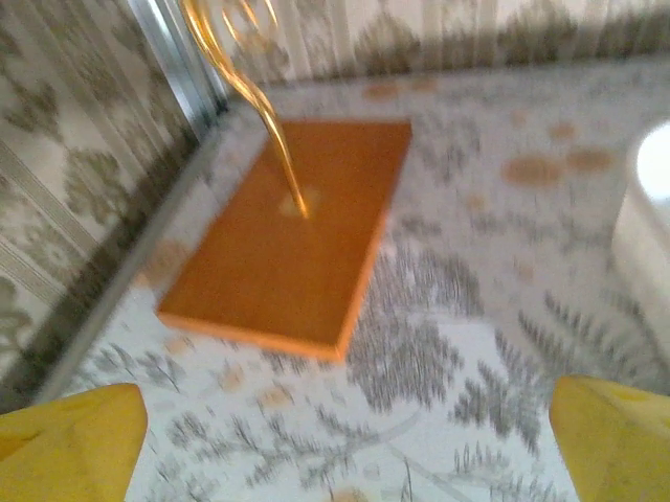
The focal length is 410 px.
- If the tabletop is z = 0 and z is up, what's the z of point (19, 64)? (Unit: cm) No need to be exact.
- It's 12 cm up.
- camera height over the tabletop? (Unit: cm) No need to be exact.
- The camera is at 20 cm.
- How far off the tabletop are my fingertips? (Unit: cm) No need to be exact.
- The drop is 11 cm.
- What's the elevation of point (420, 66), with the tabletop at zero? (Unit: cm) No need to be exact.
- It's 0 cm up.
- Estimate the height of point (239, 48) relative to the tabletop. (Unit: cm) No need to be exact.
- It's 4 cm up.
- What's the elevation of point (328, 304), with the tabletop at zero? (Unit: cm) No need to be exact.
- Its height is 2 cm.
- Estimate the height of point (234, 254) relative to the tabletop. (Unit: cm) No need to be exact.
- Its height is 2 cm.
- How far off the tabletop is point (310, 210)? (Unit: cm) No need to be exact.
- Its height is 2 cm.
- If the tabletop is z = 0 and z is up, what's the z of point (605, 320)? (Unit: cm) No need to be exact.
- Its height is 0 cm.
